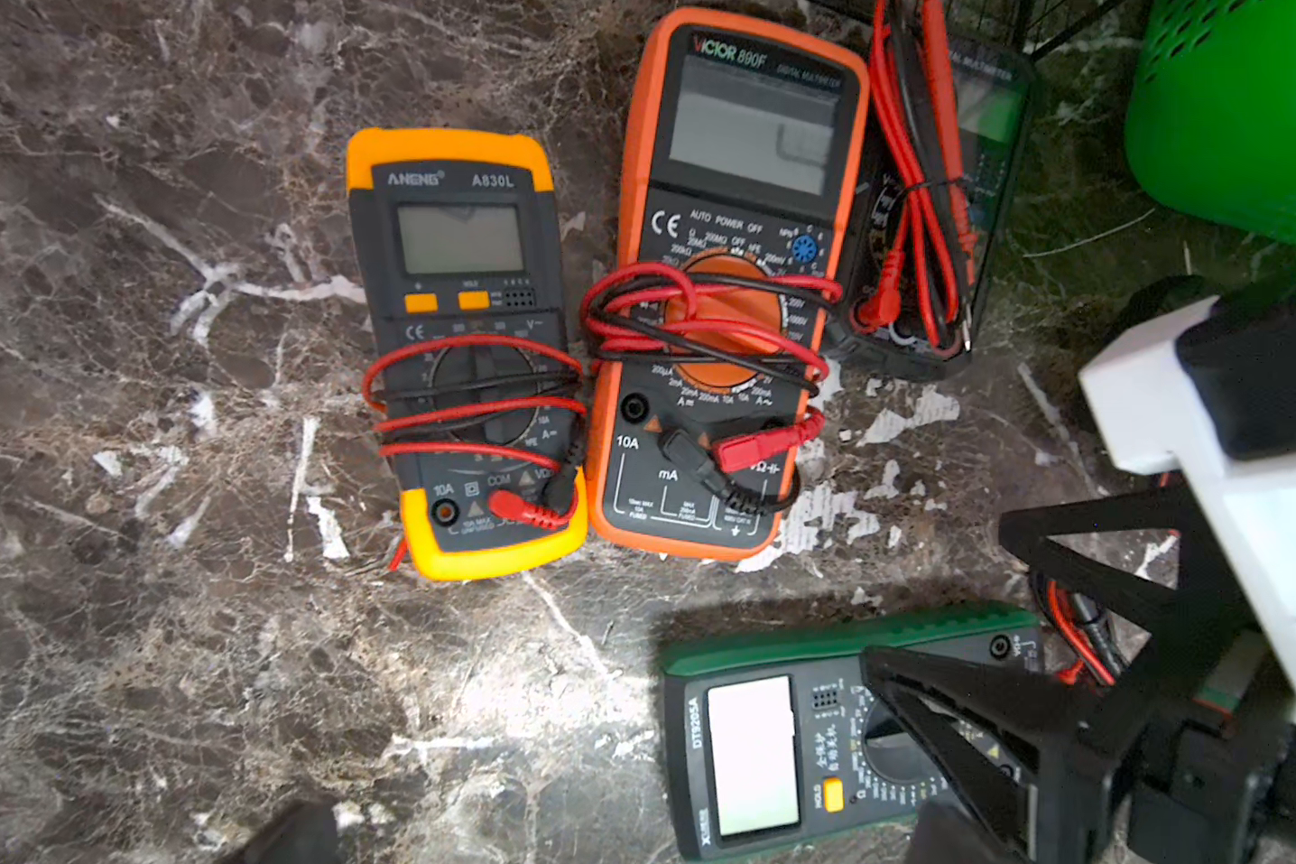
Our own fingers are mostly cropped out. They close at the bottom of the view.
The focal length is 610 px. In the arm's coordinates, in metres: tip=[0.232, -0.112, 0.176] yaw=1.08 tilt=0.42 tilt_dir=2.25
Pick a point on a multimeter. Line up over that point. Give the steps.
Multimeter: pixel (451, 203)
Where the gripper would land: (556, 585)
Error right in the picture ≈ -0.035 m
Error up in the picture ≈ 0.132 m
Picture right, in the arm's axes = (cos(yaw), sin(yaw)) = (cos(1.08), sin(1.08)) = (0.471, 0.882)
Picture up, in the arm's axes = (-sin(yaw), cos(yaw)) = (-0.882, 0.471)
Move = error right · picture right + error up · picture up = -0.035 · (0.471, 0.882) + 0.132 · (-0.882, 0.471) = (-0.133, 0.031) m
Goal = tip + move = (0.232, -0.112) + (-0.133, 0.031) = (0.099, -0.081) m
Length of the move = √((-0.133)² + 0.031²) = 0.137 m
Lined up to begin with (within 0.02 m)? 0.137 ≥ 0.02, so no
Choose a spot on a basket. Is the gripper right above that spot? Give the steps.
Basket: pixel (1263, 146)
Where the gripper would land: (556, 585)
Error right in the picture ≈ 0.230 m
Error up in the picture ≈ 0.146 m
Picture right, in the arm's axes = (cos(yaw), sin(yaw)) = (cos(1.08), sin(1.08)) = (0.471, 0.882)
Picture up, in the arm's axes = (-sin(yaw), cos(yaw)) = (-0.882, 0.471)
Move = error right · picture right + error up · picture up = 0.230 · (0.471, 0.882) + 0.146 · (-0.882, 0.471) = (-0.020, 0.272) m
Goal = tip + move = (0.232, -0.112) + (-0.020, 0.272) = (0.212, 0.160) m
Length of the move = √((-0.020)² + 0.272²) = 0.273 m
Lined up (within 0.02 m)? 0.273 ≥ 0.02, so no
